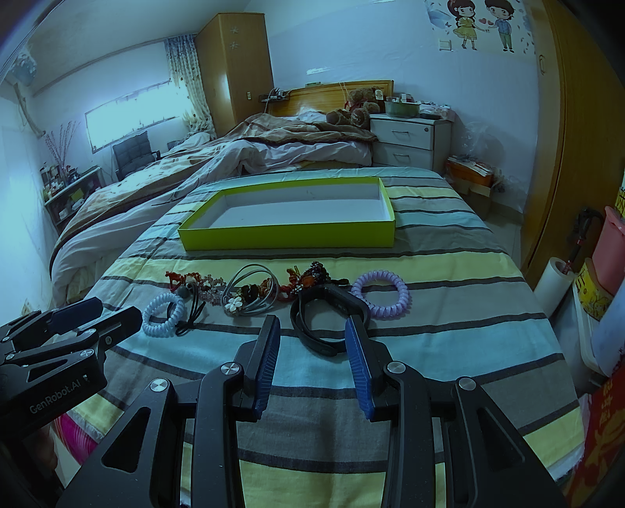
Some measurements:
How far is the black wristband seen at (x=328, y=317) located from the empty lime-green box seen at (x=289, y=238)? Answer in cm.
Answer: roughly 11.2 centimetres
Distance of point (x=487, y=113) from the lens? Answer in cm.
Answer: About 99.3 centimetres.
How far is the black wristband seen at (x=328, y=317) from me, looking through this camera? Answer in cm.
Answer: Its depth is about 19.7 centimetres.
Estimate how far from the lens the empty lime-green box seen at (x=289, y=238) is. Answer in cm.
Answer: Roughly 27.4 centimetres.
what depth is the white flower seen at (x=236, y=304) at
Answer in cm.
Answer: Looks like 20.1 centimetres.
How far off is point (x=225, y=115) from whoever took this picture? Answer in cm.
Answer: Close to 219.8 centimetres.
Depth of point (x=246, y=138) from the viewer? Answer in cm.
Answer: Looks like 98.9 centimetres.
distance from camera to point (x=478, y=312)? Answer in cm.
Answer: Its depth is about 17.2 centimetres.
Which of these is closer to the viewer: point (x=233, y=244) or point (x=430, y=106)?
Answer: It's point (x=233, y=244).
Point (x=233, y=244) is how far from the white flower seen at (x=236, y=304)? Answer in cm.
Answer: About 11.2 centimetres, straight-line.
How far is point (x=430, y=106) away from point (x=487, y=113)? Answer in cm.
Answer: Looks like 40.5 centimetres.
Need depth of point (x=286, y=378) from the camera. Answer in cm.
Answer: Estimated at 15.4 centimetres.
